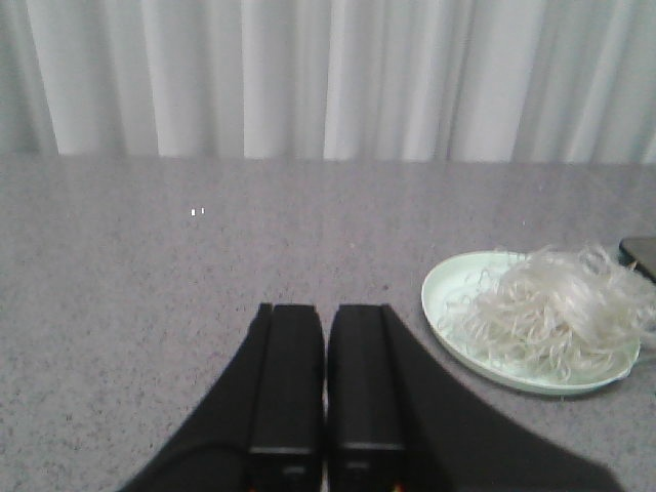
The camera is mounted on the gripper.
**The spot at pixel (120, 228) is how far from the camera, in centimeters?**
60 centimeters

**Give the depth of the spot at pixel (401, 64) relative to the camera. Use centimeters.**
75 centimeters

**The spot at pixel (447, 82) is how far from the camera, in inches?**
30 inches

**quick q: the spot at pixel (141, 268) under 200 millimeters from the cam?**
no

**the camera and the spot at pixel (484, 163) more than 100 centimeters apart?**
no

